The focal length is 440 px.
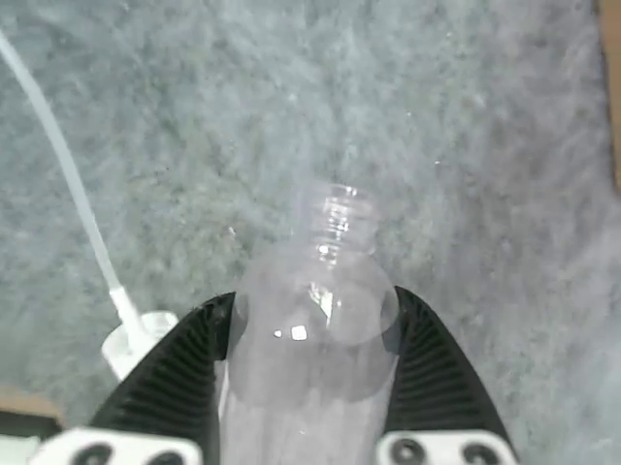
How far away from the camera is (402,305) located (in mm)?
126

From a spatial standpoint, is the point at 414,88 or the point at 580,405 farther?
the point at 580,405

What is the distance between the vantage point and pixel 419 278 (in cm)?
16.0

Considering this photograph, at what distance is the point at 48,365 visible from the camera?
15.4cm

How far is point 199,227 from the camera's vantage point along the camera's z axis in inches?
5.68

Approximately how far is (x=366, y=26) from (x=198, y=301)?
4.12 inches

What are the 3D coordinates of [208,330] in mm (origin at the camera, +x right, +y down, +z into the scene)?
(-25, 26, 112)

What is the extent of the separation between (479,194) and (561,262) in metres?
0.045

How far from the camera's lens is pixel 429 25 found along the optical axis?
0.132 m

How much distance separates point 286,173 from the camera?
0.467 ft

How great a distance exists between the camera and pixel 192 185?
0.139 m

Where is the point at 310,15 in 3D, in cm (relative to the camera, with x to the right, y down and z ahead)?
(0.1, -6.2, 12.7)

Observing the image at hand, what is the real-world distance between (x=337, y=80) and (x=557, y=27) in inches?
2.77

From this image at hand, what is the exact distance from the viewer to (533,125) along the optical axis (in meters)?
0.147

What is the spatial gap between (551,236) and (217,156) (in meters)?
0.122

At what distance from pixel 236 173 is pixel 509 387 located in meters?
0.142

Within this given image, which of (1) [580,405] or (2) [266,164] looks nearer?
(2) [266,164]

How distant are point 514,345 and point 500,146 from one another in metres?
0.081

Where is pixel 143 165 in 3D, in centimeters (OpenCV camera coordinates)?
(-5.0, -2.0, 13.5)

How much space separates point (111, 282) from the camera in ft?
0.483

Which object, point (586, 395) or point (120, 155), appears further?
point (586, 395)
